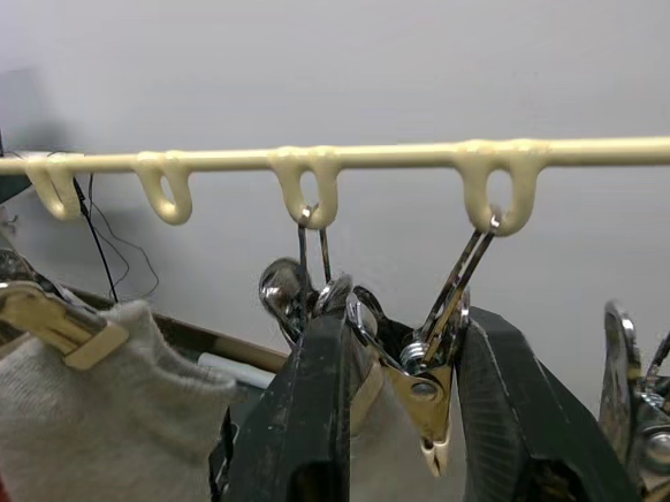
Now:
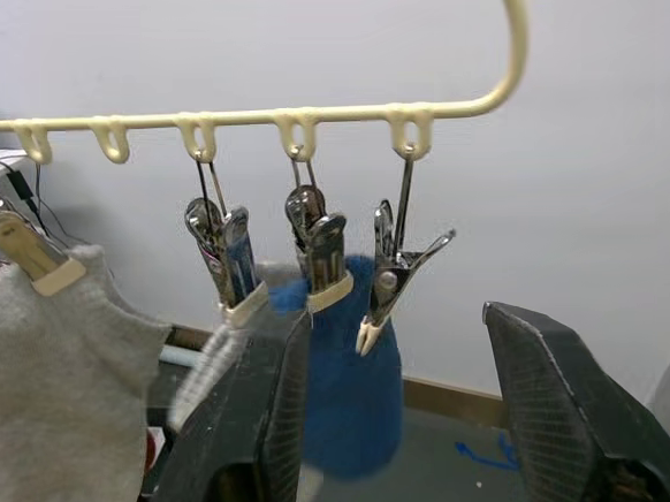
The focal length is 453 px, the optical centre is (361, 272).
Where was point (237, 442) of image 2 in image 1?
on the gripper
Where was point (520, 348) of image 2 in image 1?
on the gripper
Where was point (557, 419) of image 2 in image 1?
on the gripper
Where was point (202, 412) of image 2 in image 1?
on the gripper
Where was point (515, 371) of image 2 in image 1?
on the gripper
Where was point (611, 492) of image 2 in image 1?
on the gripper
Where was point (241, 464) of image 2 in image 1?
on the gripper
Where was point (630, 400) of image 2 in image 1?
on the gripper
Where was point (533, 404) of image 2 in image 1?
on the gripper
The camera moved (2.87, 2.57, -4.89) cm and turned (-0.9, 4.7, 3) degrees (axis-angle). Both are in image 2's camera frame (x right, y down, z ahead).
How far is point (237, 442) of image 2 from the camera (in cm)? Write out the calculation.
Same point in image 1: it moves with the camera, so can't triangulate
Depth ≈ 6.2 cm
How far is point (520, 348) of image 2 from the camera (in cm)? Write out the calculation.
Same point in image 1: it moves with the camera, so can't triangulate
Depth ≈ 8.7 cm
